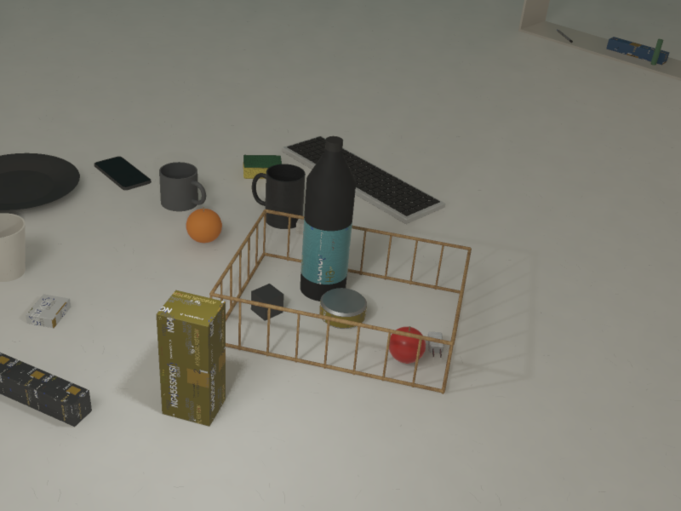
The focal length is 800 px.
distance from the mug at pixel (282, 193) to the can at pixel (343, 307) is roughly 1 foot
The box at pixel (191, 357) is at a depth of 4 feet.
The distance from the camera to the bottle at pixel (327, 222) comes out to 5 feet.
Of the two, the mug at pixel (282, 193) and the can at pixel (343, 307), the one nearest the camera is the can.
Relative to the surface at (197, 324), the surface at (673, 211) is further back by 3 feet.
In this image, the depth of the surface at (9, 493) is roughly 4 feet.
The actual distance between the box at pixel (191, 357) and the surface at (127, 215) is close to 2 feet.
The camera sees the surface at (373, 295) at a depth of 5 feet.
